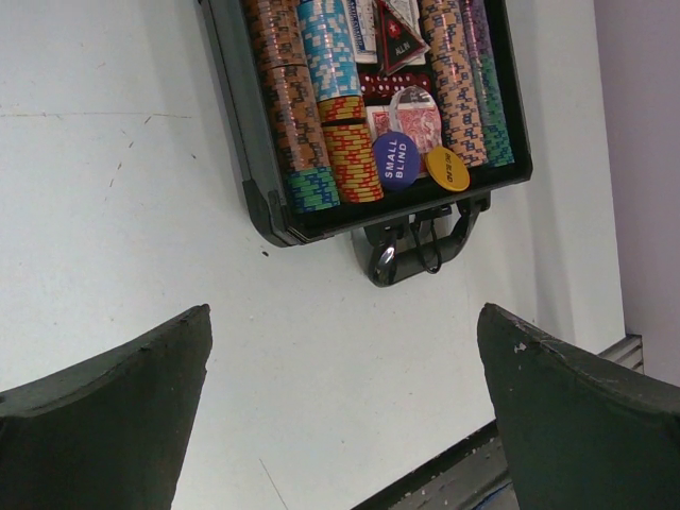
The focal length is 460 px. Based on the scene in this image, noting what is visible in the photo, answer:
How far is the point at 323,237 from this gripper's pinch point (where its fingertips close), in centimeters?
15.5

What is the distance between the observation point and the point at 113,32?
27.1cm

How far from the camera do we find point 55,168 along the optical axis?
250 mm

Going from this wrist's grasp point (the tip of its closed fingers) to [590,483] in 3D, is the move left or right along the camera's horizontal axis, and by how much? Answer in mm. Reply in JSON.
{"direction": "right", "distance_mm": 43}

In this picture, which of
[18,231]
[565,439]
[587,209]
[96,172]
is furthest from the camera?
[587,209]

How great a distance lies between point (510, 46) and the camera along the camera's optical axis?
46.3 cm

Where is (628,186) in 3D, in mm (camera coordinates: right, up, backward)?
(497, 118, -773)

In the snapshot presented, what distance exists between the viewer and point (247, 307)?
31.9 centimetres

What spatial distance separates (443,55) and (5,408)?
1.405 ft

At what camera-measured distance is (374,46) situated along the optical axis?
0.374 meters

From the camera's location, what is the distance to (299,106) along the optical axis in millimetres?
300

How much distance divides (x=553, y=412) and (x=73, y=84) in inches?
11.18

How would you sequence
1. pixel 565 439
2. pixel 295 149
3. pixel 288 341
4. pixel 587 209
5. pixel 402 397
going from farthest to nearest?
pixel 587 209 > pixel 402 397 > pixel 288 341 > pixel 295 149 > pixel 565 439

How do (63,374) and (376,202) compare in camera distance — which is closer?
(63,374)

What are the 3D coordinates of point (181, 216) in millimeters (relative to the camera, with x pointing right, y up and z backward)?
(-101, 25, -292)

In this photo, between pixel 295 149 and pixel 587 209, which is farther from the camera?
pixel 587 209

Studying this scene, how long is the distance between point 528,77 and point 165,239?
1.686 feet

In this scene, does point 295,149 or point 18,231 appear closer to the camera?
point 18,231

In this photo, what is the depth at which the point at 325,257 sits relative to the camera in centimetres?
36.4

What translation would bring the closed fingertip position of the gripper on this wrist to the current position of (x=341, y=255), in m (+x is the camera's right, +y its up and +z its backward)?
(0.001, 0.019, -0.226)

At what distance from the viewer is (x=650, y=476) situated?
0.063 m

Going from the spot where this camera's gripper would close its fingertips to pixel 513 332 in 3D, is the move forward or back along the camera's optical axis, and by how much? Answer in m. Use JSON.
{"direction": "back", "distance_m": 0.033}

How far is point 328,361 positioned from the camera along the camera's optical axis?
36.2 cm

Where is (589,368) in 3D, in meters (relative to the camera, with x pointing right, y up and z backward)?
(0.049, -0.022, -0.088)

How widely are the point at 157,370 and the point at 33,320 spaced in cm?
17.8

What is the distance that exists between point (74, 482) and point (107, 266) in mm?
212

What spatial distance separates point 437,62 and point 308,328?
0.269m
